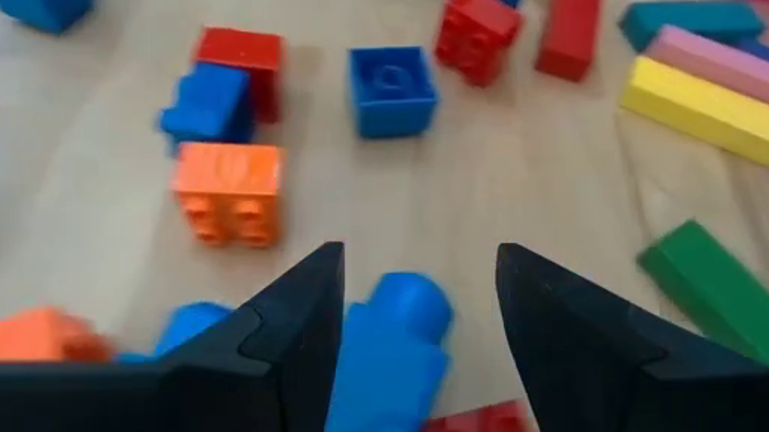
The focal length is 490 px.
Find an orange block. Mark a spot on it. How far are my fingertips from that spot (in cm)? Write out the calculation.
Where the fingertips would meet: at (421, 273), depth ≈ 11.0 cm
Orange block: at (227, 183), depth ≈ 15.3 cm
Forward = object depth - fingertip depth = 15.3 - 11.0 = 4.3 cm
Right of the fingertips ≈ -5.7 cm
Down from the fingertips ≈ -2.0 cm
Total distance = sqrt(forward^2 + right^2 + down^2) = sqrt(4.3^2 + (-5.7)^2 + (-2.0)^2) = 7.4 cm
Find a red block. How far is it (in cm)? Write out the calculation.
Location: (570, 33)
Edge pixels: (547, 17), (597, 29)
Apparent size = sqrt((597 - 547)^2 + (29 - 17)^2) = 51 px
Actual size ≈ 2.5 cm
Depth = focal length * actual size / apparent size = 490 * 2.5 / 51 = 24.0 cm
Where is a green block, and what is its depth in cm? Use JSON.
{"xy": [706, 281], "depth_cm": 17.0}
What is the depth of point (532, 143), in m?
0.215
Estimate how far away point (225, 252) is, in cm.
17.3
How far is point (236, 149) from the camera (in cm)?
16.0
